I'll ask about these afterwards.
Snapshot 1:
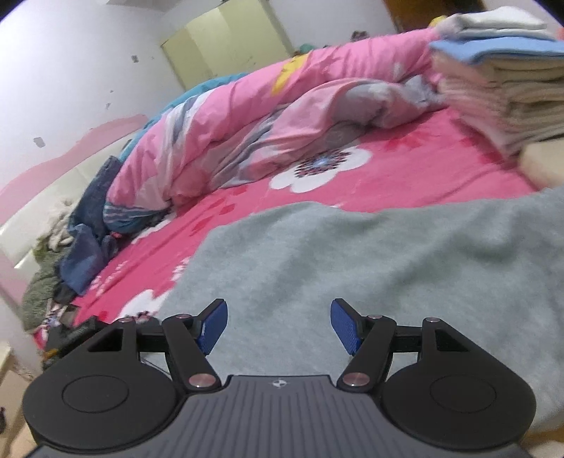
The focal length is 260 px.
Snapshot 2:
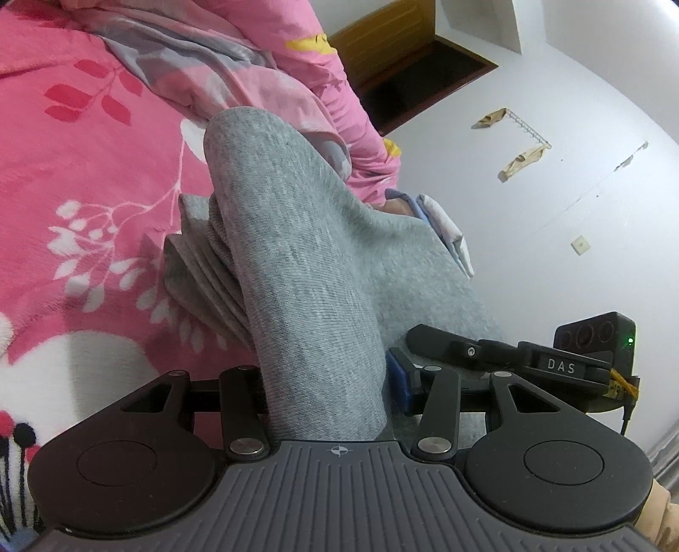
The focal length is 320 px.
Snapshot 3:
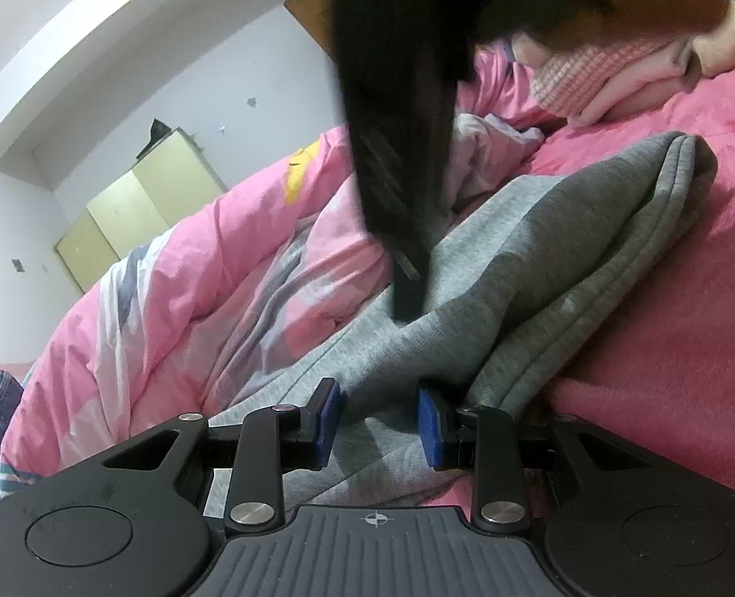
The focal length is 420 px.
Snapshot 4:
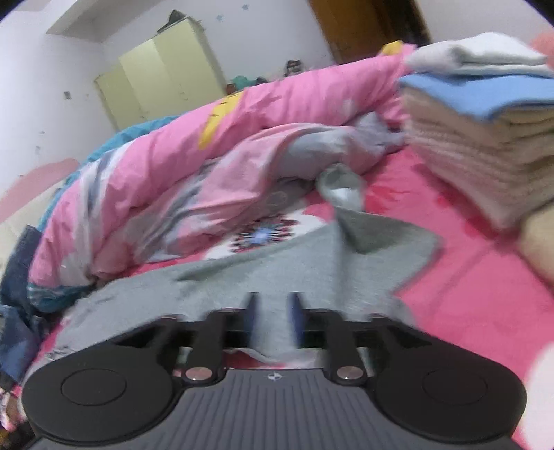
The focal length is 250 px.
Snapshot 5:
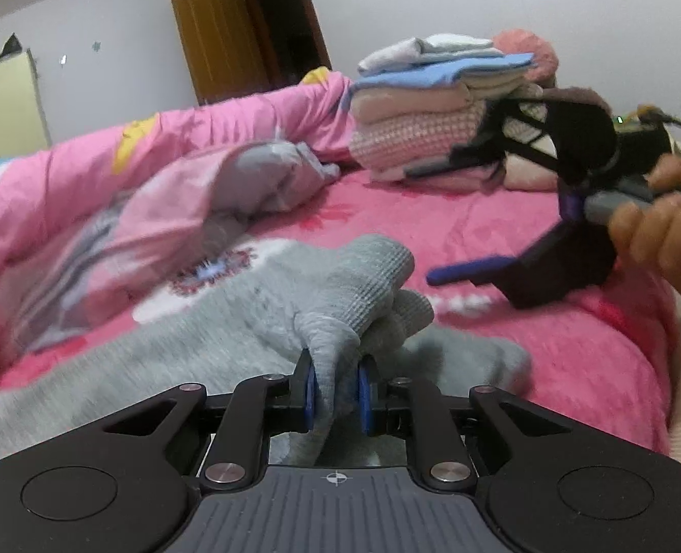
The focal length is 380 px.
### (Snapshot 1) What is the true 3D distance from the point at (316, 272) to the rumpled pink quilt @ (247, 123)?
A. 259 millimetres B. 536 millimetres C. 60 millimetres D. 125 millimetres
B.

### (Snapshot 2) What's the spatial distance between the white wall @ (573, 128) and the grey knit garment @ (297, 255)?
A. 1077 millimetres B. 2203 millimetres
B.

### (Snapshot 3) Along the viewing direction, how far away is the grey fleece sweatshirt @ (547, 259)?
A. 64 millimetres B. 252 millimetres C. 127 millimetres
C.

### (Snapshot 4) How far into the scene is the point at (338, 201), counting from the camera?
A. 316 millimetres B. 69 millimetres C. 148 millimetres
A.

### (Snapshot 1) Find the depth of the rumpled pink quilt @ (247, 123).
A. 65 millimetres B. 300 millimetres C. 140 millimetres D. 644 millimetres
D.

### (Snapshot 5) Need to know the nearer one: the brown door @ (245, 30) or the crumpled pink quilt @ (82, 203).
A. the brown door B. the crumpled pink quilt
B.

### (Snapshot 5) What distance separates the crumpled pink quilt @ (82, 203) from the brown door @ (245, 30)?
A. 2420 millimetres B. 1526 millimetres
A.

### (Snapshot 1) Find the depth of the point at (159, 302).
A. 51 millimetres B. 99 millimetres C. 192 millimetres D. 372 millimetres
D.

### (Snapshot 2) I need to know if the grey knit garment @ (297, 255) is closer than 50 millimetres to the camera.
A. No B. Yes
A.

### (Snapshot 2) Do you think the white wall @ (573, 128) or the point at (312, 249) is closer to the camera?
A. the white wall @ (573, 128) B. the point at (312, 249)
B.

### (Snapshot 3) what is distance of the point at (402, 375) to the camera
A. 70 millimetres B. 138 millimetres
B.

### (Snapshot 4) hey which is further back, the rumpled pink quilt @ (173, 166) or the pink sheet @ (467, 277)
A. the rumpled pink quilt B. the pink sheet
A.

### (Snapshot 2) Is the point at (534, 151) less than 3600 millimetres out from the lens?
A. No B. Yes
B.

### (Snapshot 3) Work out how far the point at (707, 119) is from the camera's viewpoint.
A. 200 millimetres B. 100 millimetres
A.

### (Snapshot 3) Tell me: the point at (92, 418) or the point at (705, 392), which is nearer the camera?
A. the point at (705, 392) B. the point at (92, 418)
A.

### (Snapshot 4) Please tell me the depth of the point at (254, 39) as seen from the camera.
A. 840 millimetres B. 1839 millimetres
B.

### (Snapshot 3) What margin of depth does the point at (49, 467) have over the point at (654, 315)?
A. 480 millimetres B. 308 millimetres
B.

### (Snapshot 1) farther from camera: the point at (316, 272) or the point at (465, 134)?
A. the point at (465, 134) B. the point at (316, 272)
A.

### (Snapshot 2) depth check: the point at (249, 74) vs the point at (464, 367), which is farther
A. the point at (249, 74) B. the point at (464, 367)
A.

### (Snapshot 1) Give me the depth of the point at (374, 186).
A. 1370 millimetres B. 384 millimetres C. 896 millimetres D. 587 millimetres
B.

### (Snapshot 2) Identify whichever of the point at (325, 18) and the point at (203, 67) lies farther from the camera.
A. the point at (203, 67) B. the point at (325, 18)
B.

